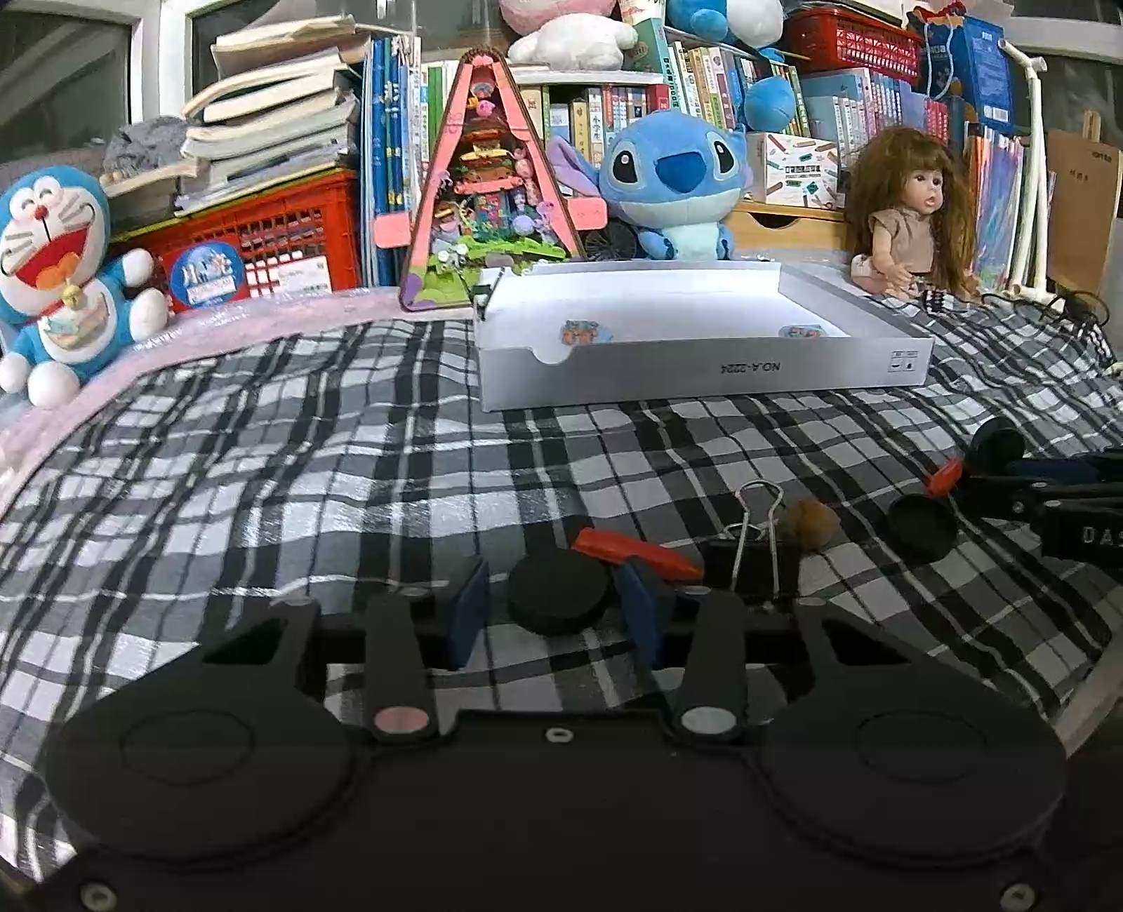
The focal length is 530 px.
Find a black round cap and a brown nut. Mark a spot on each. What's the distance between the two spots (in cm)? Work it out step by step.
Black round cap: at (559, 593), depth ≈ 15.4 cm
Brown nut: at (810, 525), depth ≈ 17.1 cm
Gap in the image plane ≈ 9.1 cm
Depth gap = 17.1 - 15.4 = 1.7 cm
Distance = √(gap in the image plane² + depth gap²) = √(9.1² + 1.7²) = 9.3 cm
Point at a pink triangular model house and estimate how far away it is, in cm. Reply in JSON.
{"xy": [485, 190], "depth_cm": 44.2}
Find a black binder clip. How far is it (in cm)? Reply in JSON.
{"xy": [754, 555], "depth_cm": 16.5}
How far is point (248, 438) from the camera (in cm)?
25.8
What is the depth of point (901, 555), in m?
0.169
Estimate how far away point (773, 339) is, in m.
0.268
